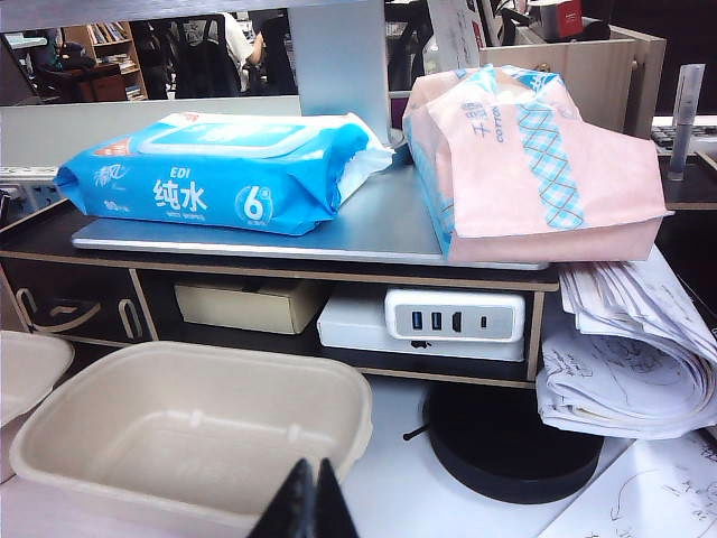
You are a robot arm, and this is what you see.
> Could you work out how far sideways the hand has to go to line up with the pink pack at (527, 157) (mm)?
85 mm right
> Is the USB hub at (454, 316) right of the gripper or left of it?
Right
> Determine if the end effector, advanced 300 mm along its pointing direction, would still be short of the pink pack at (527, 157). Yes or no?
No
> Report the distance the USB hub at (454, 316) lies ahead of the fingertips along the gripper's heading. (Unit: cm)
Roughly 17.0 cm
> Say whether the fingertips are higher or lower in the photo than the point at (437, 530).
Higher
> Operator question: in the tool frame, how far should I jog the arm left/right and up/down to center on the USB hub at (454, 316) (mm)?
56 mm right / 93 mm down
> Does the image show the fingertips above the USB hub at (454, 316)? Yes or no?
No
